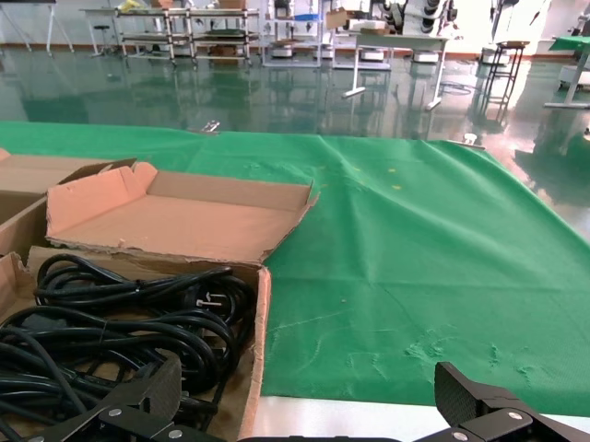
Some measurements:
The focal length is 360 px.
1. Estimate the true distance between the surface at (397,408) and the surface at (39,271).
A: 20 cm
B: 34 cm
B
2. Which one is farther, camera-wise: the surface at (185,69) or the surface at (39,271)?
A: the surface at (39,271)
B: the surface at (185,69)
B
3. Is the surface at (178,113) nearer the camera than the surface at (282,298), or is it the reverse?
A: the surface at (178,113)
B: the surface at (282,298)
B
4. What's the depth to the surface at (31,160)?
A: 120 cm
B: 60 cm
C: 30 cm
B
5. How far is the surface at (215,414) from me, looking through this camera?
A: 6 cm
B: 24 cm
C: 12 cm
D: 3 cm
B
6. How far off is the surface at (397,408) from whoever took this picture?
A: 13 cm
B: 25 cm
B
